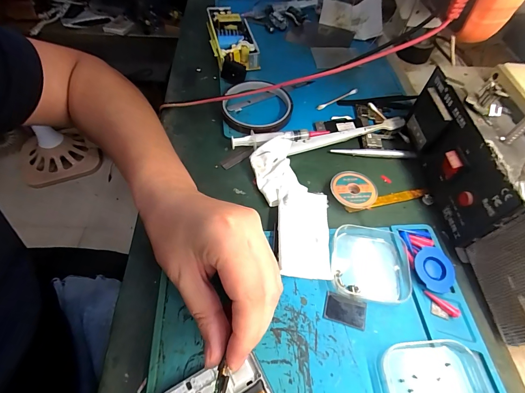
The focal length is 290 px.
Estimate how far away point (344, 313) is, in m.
0.226
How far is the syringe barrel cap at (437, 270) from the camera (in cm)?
24.4
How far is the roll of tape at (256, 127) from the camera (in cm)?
34.4
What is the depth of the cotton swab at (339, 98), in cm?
37.9
